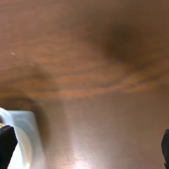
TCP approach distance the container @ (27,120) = 156 mm
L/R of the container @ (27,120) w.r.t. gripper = left
